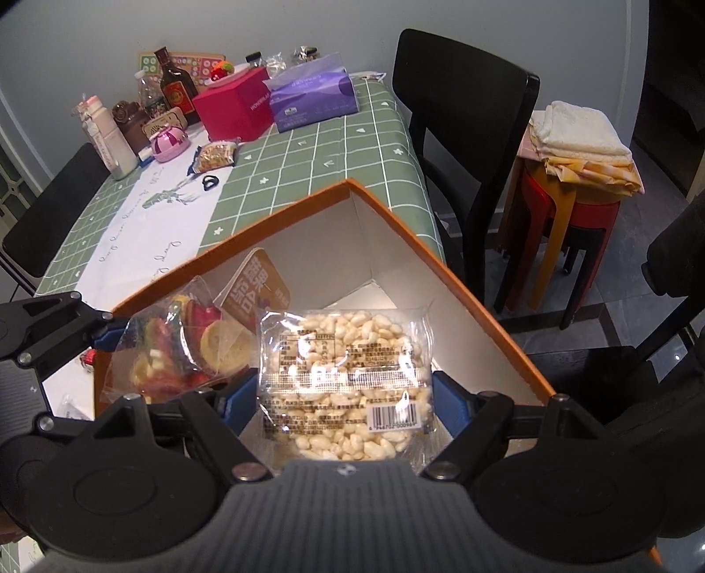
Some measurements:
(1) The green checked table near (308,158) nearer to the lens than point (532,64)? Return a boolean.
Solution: True
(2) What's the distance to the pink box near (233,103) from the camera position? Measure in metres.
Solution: 0.494 m
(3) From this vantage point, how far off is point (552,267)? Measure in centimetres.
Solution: 73.5 cm
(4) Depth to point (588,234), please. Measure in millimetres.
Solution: 647 mm
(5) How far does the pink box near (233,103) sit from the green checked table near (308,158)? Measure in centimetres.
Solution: 20.2 cm
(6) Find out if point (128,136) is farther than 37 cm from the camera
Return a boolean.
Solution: True
